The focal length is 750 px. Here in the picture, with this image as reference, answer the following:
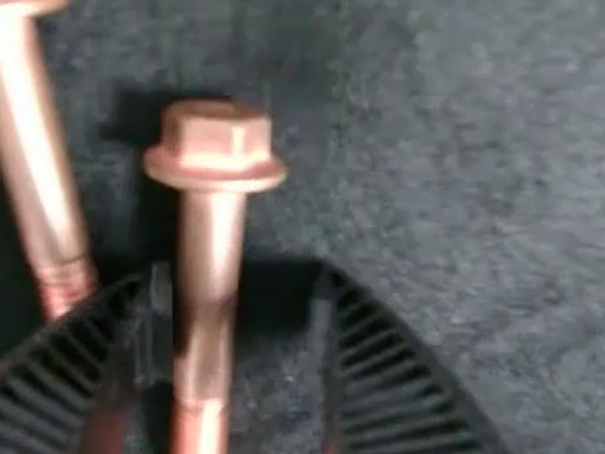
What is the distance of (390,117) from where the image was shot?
11.4 centimetres

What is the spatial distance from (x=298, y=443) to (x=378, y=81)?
2.58 inches

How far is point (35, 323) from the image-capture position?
4.85 inches

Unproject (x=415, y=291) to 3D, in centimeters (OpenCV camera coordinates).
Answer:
(1.8, 1.0, 12.5)

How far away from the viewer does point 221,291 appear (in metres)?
0.116

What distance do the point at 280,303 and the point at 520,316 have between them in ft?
0.126

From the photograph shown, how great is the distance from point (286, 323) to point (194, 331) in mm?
17

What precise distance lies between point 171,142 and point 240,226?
0.017m

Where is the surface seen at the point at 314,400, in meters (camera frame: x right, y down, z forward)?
(0.002, 0.030, 0.133)

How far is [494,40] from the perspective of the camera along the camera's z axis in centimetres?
11.2

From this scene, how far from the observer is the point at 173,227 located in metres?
0.119

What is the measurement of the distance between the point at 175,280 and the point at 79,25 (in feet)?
0.140

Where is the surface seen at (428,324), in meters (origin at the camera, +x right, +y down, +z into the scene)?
(0.020, 0.016, 0.128)

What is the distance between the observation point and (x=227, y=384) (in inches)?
4.92

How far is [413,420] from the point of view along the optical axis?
95 millimetres

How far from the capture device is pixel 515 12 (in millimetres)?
111

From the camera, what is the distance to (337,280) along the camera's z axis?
12.1 centimetres
